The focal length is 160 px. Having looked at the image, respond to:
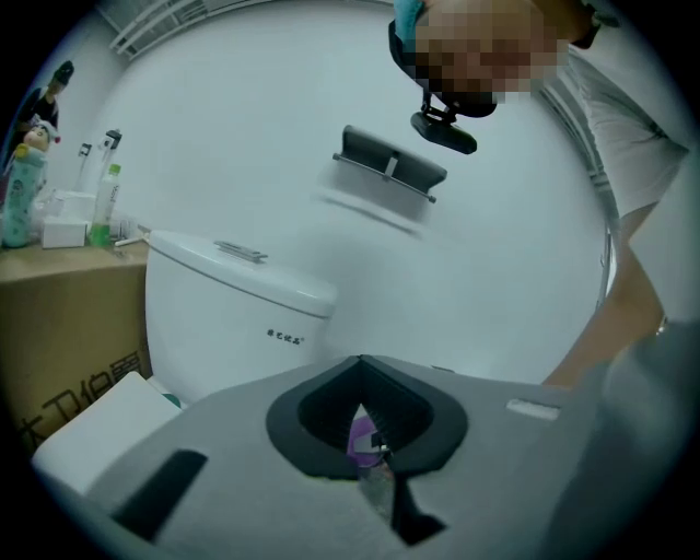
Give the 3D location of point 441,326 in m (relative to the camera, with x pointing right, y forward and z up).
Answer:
(0.291, 0.510, -0.169)

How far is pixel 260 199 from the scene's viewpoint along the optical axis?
1.356 ft

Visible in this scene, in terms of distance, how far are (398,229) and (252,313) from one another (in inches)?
16.43

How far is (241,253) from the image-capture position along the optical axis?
22.9 cm

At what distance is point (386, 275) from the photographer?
47.2 centimetres

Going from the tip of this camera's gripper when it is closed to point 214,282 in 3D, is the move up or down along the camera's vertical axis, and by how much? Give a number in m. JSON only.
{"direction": "up", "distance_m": 0.045}

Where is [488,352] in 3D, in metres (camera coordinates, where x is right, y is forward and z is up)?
(0.561, 0.548, -0.322)

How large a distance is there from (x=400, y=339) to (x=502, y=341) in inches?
19.96

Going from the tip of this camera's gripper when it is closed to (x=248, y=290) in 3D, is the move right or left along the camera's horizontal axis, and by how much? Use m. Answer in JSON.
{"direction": "left", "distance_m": 0.144}

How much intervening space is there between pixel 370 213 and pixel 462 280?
37.3 centimetres

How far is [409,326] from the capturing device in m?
0.50

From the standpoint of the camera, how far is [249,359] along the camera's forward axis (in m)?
0.20

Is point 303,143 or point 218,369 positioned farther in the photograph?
point 303,143

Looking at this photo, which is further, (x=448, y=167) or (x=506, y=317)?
(x=506, y=317)

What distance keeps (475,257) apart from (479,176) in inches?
12.00

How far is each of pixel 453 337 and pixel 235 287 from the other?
2.096 feet

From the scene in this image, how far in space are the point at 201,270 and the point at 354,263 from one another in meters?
0.35

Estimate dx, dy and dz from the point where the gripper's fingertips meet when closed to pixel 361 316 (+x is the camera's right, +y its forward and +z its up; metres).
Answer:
(0.010, 0.368, -0.065)

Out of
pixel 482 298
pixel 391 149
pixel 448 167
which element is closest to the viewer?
pixel 391 149

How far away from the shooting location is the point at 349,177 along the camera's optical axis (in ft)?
1.41

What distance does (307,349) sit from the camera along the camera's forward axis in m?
0.21

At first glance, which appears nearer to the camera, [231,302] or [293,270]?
[231,302]

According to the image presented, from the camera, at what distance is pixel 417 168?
0.38 meters

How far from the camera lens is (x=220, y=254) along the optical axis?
20.9 centimetres

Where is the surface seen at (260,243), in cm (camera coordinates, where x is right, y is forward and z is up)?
(-26.9, 42.8, 9.5)

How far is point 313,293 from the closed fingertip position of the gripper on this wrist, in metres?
0.12

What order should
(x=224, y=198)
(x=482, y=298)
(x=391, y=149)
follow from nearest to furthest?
(x=391, y=149) < (x=224, y=198) < (x=482, y=298)
